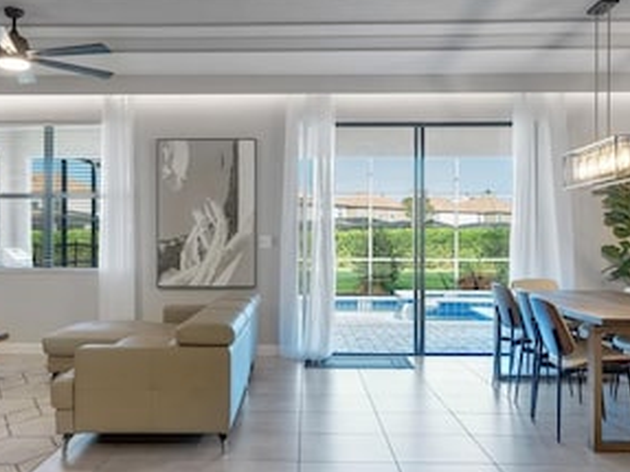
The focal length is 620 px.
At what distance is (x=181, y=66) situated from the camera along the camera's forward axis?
617 centimetres

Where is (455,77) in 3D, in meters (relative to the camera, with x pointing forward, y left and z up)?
(6.48, -1.43, 1.63)

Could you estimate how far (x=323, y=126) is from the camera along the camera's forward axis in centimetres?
653

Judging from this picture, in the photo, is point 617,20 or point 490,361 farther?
point 490,361

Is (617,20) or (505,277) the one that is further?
(505,277)

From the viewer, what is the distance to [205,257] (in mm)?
6679

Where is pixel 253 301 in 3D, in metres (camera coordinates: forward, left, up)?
(5.09, 0.52, -0.55)

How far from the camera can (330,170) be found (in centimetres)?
655

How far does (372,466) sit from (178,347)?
1.26 meters

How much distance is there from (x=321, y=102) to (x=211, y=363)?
3.76 meters

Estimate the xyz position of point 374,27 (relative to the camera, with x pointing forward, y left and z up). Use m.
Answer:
(5.05, -0.46, 1.68)

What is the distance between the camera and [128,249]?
21.4ft

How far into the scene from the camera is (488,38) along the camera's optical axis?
5.39m

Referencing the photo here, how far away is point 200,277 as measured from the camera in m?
6.67

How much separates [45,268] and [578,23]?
5.71 meters

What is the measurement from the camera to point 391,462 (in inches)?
136

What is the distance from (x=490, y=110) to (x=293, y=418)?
4.12 m

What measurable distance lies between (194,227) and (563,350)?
398 cm

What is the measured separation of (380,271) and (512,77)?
2.44 m

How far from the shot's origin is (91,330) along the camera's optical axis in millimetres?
5196

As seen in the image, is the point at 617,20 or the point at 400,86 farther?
the point at 400,86
